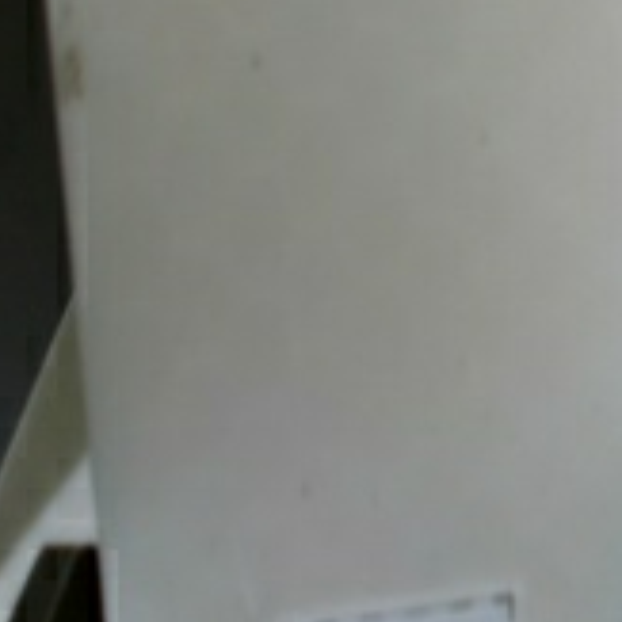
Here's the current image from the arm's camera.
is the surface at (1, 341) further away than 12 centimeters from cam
yep
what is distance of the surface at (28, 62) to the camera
21 centimeters
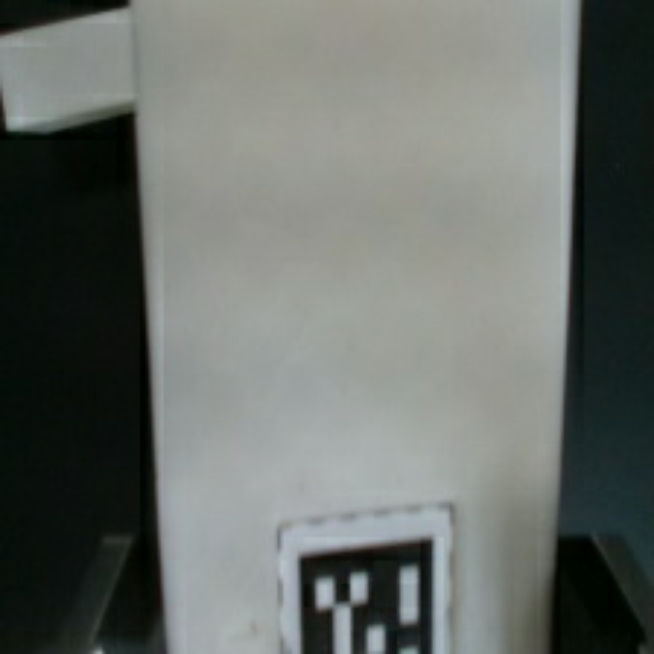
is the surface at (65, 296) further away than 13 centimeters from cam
yep
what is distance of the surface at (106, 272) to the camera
22 centimeters
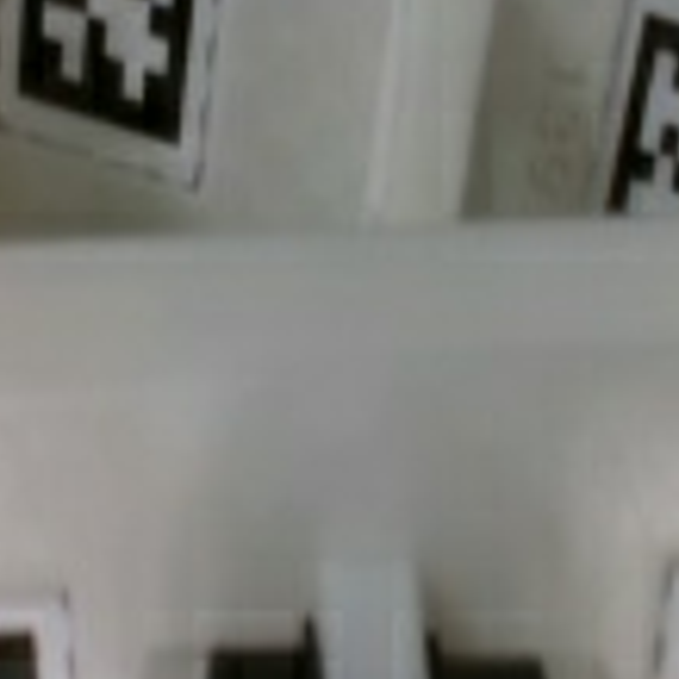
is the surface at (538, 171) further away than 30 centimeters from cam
nope
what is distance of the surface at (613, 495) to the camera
7 centimeters
